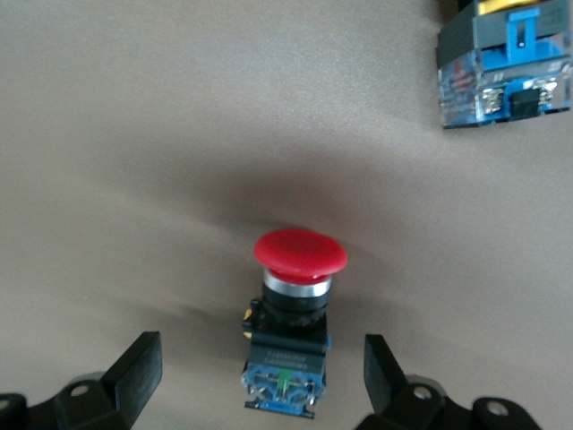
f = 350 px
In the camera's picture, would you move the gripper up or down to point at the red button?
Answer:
up
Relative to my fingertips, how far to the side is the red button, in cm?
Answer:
right: 1.5 cm
